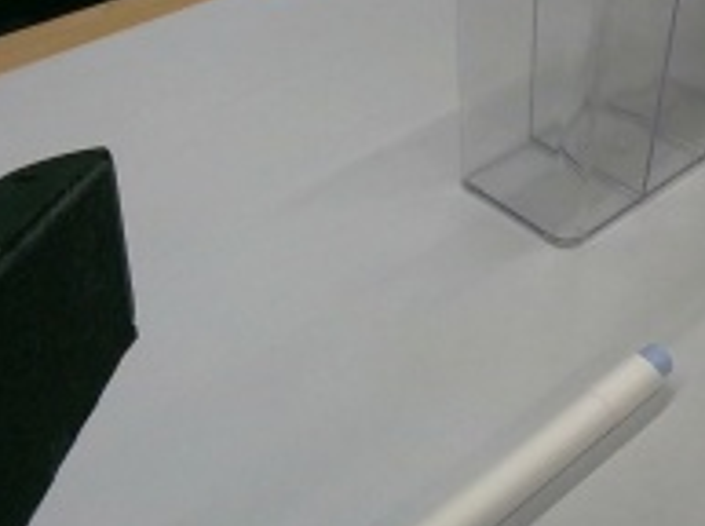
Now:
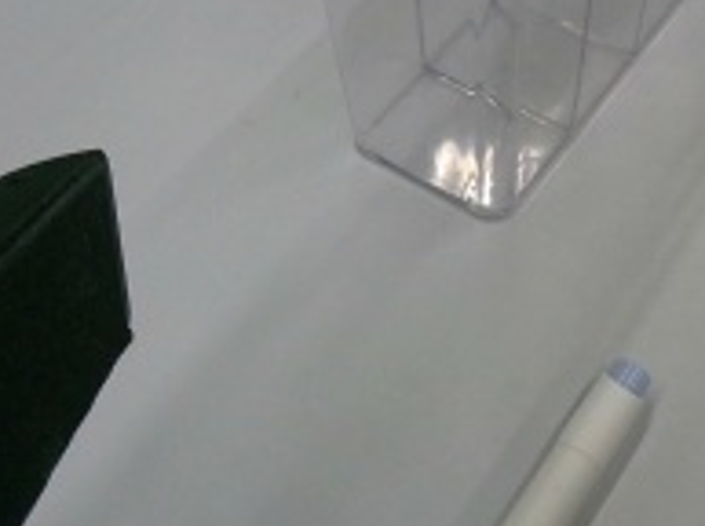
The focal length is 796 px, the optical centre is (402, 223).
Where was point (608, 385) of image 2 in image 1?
[636, 359]
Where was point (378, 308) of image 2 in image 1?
[455, 291]
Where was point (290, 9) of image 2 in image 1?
[431, 91]
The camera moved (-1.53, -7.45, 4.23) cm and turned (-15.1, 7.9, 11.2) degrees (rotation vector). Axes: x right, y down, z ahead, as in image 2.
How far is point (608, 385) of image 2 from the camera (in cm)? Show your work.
Same point in image 1: (636, 359)
Lens distortion: small
Without the rotation = (636, 359) rotated by (15.1, -7.9, -11.2) degrees = (521, 112)
Shift in y = 112 - 385 = -273 px
Pixels from centre = 112 - 223 = -111 px
Depth = (focal length · move down - pixels from centre · move ahead) / shift = (796 · (-7.45) - (-111) · 4.23) / (-273) = (-5930.2 - (-469.53)) / (-273) = -5460.67 / (-273) = 20.0 cm
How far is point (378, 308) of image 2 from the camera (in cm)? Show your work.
Same point in image 1: (455, 291)
Lens distortion: small
Without the rotation = (455, 291) rotated by (15.1, -7.9, -11.2) degrees = (337, 80)
Shift in y = 80 - 308 = -228 px
Pixels from centre = 80 - 223 = -143 px
Depth = (focal length · move down - pixels from centre · move ahead) / shift = (796 · (-7.45) - (-143) · 4.23) / (-228) = (-5930.2 - (-604.89)) / (-228) = -5325.31 / (-228) = 23.4 cm
